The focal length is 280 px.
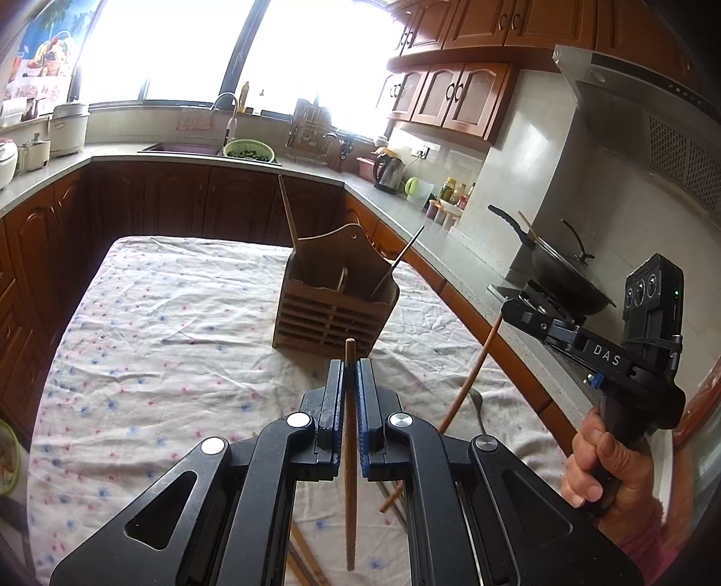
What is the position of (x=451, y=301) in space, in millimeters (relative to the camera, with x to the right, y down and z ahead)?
(300, 16, 762)

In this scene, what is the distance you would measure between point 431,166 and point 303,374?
5.525 ft

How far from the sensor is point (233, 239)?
1.432 metres

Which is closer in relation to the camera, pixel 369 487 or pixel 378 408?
pixel 378 408

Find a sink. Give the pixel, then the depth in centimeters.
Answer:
[189,147], 136.5 centimeters

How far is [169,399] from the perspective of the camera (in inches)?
10.25

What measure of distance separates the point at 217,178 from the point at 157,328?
1136mm

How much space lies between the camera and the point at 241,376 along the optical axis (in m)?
0.330

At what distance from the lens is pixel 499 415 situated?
40.3cm

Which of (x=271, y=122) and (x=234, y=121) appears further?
(x=271, y=122)

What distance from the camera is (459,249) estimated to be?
1030 mm

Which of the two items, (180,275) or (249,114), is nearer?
(180,275)

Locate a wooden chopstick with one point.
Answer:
(349,473)

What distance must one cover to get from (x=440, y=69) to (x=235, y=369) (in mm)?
1683

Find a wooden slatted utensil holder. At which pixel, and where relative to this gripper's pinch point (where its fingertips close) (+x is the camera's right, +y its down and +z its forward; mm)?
(335, 297), offset (-13, -33, 221)

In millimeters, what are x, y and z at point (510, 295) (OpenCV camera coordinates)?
(493, 0, 734)

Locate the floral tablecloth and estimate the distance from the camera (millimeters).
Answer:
(157, 338), 321 millimeters

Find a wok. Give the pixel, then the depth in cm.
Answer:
[568, 280], 57.7 cm

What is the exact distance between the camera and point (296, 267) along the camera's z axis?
35.4cm

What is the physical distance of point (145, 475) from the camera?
0.577ft

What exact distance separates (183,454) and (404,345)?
39.5 cm

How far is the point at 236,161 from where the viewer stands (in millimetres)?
1185
